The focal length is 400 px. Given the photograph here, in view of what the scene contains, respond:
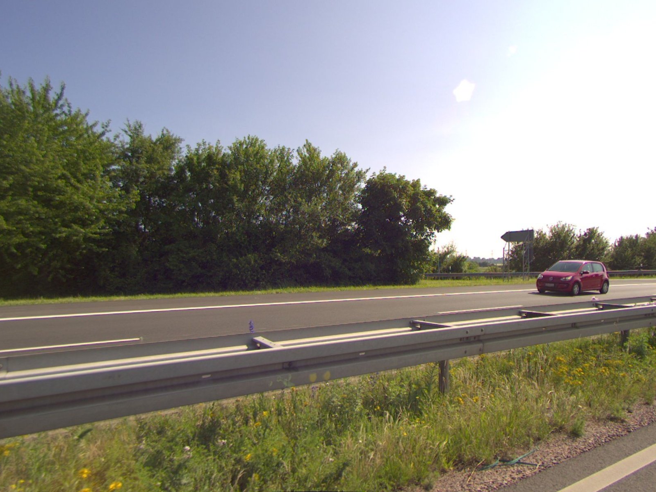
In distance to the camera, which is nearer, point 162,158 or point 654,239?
point 162,158

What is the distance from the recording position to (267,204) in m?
21.0

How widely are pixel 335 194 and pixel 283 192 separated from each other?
2.90 metres

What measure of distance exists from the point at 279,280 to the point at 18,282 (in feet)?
49.6

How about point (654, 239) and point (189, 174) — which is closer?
point (189, 174)

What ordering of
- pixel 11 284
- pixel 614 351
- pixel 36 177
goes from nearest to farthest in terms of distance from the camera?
pixel 614 351, pixel 36 177, pixel 11 284

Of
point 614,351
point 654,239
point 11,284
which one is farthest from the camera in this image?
point 654,239

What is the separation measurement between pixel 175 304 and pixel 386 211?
52.7ft

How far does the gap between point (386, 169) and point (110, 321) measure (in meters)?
17.2

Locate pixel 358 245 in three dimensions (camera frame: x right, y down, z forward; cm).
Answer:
(172, -4, 2308)

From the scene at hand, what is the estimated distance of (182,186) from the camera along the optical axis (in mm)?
22992

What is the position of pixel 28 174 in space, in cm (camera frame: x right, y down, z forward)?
(-1647, -378, 2195)

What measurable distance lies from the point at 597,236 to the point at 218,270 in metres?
43.7

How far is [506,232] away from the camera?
94.3 ft

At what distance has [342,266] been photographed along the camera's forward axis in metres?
21.0

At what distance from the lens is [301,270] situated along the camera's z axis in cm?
2132

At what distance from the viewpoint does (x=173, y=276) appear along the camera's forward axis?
2147cm

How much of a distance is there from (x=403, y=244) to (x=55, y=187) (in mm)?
19063

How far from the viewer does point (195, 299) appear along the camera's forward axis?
41.4ft

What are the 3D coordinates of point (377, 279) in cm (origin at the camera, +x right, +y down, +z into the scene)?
(279, 180, 2282)

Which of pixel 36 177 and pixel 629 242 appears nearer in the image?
pixel 36 177

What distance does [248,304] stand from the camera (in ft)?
39.7

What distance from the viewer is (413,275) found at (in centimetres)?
2387
